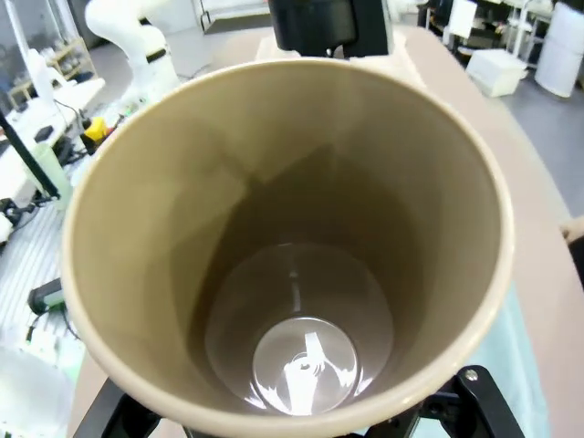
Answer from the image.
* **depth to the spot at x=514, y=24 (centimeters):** 199.8
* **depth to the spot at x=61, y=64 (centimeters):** 226.2
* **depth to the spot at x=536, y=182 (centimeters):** 39.6
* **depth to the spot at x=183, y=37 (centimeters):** 333.4
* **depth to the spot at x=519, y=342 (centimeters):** 26.8
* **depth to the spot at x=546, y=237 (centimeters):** 33.8
